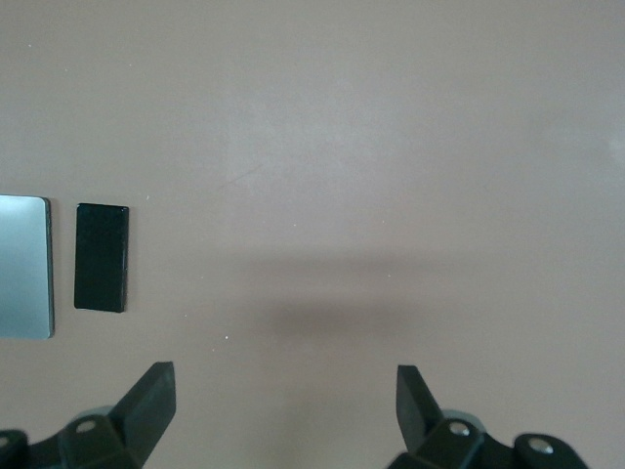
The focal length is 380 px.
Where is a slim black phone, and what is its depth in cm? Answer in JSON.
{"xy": [101, 224], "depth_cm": 54.0}
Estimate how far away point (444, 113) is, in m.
0.526
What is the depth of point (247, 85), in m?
0.523
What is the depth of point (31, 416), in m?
0.583
